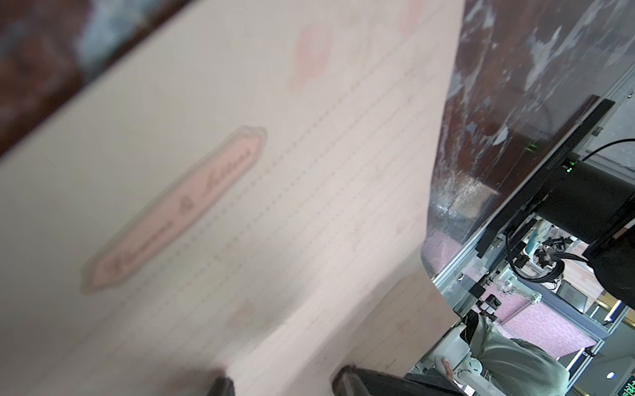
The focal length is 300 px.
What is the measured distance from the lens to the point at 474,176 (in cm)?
16.6

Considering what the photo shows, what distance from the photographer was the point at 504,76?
0.116m

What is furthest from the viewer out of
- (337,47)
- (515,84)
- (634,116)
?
(634,116)

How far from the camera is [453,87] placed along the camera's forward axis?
0.301 ft

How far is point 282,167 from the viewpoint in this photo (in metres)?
0.058

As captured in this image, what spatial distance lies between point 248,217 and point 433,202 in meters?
0.104

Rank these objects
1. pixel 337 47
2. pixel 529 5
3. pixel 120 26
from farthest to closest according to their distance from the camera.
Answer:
pixel 529 5, pixel 337 47, pixel 120 26

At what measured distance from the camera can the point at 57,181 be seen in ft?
0.103

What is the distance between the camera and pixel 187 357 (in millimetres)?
69

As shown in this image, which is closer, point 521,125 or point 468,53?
point 468,53

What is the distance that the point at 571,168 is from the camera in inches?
12.98

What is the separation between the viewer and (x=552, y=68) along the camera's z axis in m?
0.155

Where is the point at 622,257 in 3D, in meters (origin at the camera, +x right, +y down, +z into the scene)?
(0.276, 0.052, 0.306)

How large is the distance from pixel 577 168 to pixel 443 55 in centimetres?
33.6

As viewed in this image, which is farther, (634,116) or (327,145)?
(634,116)

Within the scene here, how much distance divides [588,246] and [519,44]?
323mm

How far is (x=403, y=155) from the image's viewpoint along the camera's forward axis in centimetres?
9.2

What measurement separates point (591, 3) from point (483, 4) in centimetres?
9.8

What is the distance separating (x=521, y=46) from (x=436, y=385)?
0.548 feet

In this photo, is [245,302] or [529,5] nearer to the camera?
[245,302]

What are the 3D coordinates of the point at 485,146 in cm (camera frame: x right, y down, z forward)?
(7.5, -2.1, 14.9)

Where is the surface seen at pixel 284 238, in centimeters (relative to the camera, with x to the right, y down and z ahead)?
(-0.8, 0.9, 7.1)

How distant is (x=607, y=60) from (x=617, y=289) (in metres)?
0.198
